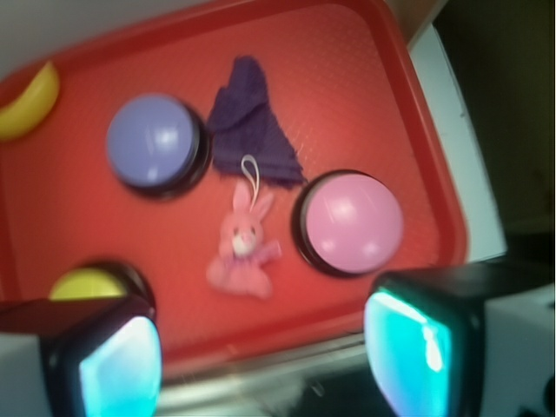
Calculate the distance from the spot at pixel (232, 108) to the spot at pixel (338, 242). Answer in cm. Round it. About 13 centimeters.
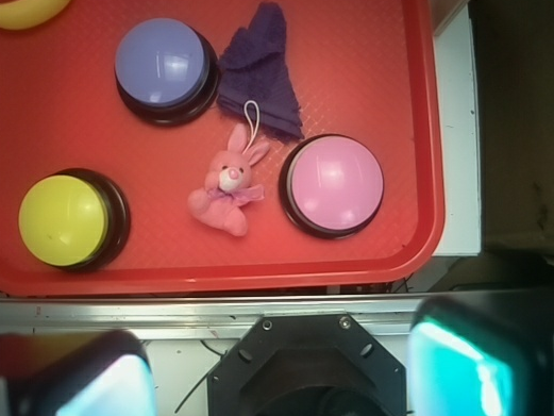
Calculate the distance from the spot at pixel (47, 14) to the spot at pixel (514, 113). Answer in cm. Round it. About 43 centimeters.
